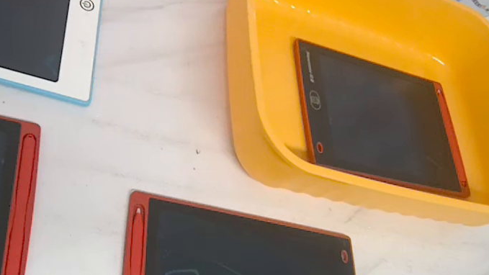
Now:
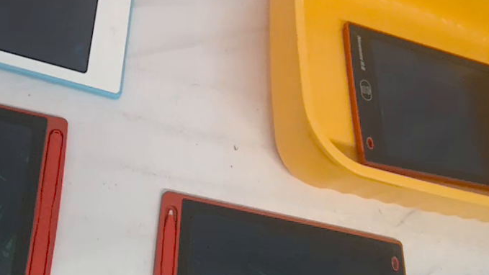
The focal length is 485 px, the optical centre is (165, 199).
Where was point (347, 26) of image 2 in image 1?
[297, 43]
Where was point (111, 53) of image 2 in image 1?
[81, 64]
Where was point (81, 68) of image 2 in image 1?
[53, 77]
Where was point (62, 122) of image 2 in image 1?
[35, 127]
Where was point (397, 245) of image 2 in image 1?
[346, 239]
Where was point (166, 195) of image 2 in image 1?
[133, 195]
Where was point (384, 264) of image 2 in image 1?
[335, 257]
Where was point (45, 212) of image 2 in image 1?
[20, 210]
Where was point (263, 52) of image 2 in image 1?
[221, 65]
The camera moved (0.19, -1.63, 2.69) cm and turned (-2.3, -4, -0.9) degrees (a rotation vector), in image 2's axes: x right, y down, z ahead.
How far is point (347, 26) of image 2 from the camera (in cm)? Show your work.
Match in image 1: (297, 43)
Lens distortion: small, but non-square pixels can throw off triangulation
Depth by eye ≈ 47.1 cm
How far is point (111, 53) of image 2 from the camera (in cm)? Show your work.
Match in image 1: (81, 64)
Lens distortion: small, but non-square pixels can throw off triangulation
Depth by eye ≈ 38.3 cm
